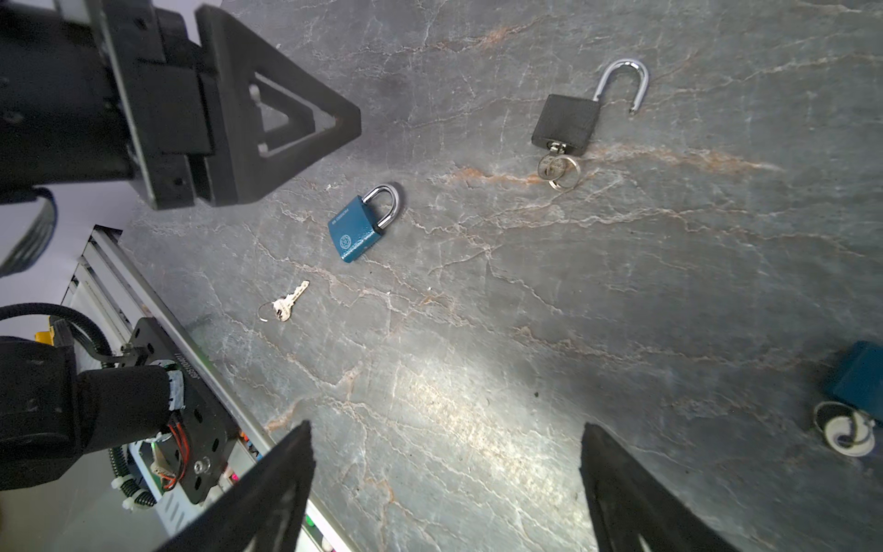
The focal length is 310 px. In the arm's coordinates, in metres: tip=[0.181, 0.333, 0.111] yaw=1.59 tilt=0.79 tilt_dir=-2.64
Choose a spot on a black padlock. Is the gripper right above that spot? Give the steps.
Black padlock: pixel (568, 117)
Going straight down, the gripper lands at: (514, 390)
Error right in the picture ~ 0.044 m
Error up in the picture ~ 0.146 m
Picture right, in the arm's axes = (cos(yaw), sin(yaw)) = (cos(1.59), sin(1.59)) = (-0.019, 1.000)
Picture up, in the arm's axes = (-sin(yaw), cos(yaw)) = (-1.000, -0.019)
Move = error right * picture right + error up * picture up = 0.044 * (-0.019, 1.000) + 0.146 * (-1.000, -0.019) = (-0.147, 0.041) m
Target = tip + move = (0.181, 0.333) + (-0.147, 0.041) = (0.034, 0.374) m
Length of the move = sqrt((-0.147)**2 + 0.041**2) = 0.153 m
Lined up (within 0.02 m)? 0.153 >= 0.02, so no
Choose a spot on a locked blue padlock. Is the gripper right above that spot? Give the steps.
Locked blue padlock: pixel (354, 228)
Going straight down, the gripper lands at: (514, 390)
Error right in the picture ~ -0.112 m
Error up in the picture ~ 0.104 m
Picture right, in the arm's axes = (cos(yaw), sin(yaw)) = (cos(1.59), sin(1.59)) = (-0.019, 1.000)
Picture up, in the arm's axes = (-sin(yaw), cos(yaw)) = (-1.000, -0.019)
Move = error right * picture right + error up * picture up = -0.112 * (-0.019, 1.000) + 0.104 * (-1.000, -0.019) = (-0.102, -0.114) m
Target = tip + move = (0.181, 0.333) + (-0.102, -0.114) = (0.079, 0.219) m
Length of the move = sqrt((-0.102)**2 + (-0.114)**2) = 0.153 m
Lined up (within 0.02 m)? 0.153 >= 0.02, so no
